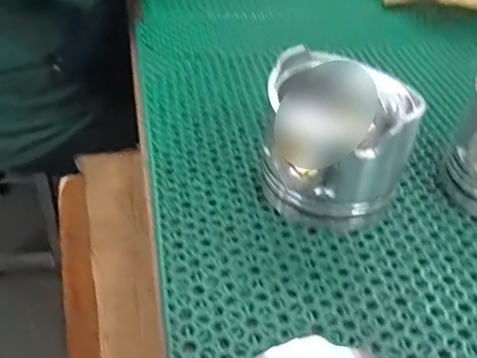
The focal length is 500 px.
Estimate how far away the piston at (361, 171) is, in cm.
39.5
